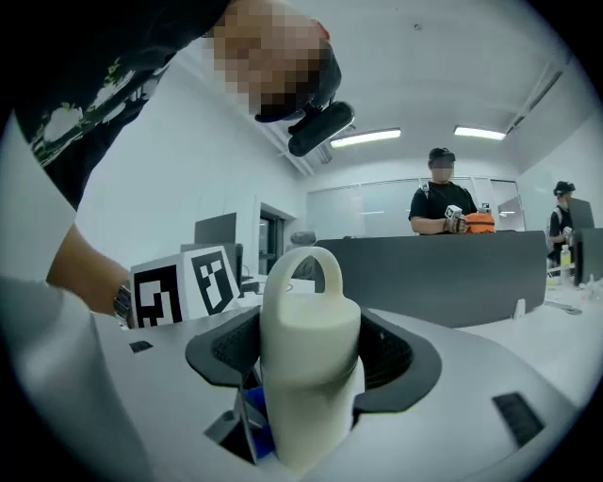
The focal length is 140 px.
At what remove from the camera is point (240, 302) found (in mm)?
459

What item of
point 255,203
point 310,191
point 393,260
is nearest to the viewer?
point 393,260

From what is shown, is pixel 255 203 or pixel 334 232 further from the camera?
pixel 334 232

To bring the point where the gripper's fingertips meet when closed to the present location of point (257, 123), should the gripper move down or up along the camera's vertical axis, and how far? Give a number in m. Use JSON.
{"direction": "up", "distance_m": 1.756}

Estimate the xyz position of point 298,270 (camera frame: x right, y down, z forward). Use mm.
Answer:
(-119, 345, 1556)

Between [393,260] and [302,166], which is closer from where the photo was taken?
[393,260]

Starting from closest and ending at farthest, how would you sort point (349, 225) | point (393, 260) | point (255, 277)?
point (393, 260) < point (255, 277) < point (349, 225)

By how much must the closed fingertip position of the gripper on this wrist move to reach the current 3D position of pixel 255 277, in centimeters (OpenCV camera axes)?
(-43.1, 25.7, 100.4)

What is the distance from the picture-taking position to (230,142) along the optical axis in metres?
1.56

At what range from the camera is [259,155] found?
6.892 ft

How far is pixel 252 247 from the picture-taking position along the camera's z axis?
1.97 meters

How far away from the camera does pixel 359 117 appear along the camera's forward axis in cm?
220.7

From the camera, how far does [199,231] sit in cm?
102.6

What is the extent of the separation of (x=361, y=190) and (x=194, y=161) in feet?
8.82

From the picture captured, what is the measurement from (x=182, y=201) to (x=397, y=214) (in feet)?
10.14

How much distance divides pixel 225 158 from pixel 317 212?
197.0cm

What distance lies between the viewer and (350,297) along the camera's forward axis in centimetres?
37.5

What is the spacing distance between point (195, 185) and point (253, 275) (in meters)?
1.13

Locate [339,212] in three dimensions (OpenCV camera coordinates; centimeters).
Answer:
(61.5, -55.1, 278.4)

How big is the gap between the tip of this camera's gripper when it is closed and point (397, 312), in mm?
352

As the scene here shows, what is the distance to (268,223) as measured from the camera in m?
2.87

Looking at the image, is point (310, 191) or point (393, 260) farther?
point (310, 191)

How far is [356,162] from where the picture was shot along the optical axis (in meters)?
2.70

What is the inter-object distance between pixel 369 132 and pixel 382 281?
7.969 feet

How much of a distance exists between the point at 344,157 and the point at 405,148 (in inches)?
51.69

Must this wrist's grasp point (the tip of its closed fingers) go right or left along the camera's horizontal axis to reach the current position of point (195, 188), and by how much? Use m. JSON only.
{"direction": "left", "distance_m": 1.184}

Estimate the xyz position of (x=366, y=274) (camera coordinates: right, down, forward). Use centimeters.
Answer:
(15.4, 9.4, 36.3)
